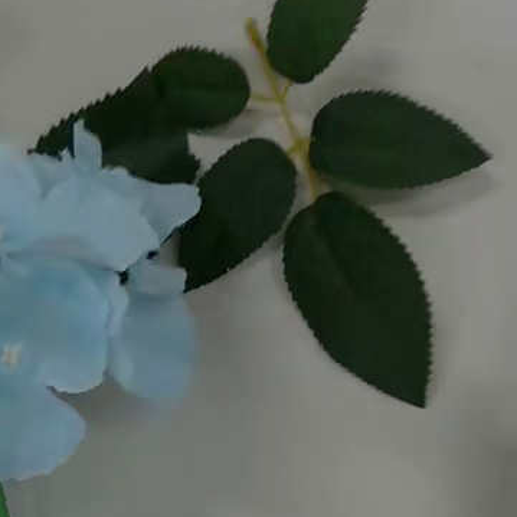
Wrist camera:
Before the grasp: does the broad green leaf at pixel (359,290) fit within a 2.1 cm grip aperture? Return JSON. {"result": false}
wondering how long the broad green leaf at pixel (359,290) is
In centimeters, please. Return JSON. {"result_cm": 7.6}
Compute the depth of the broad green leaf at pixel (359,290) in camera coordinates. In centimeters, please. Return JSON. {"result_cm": 19.2}
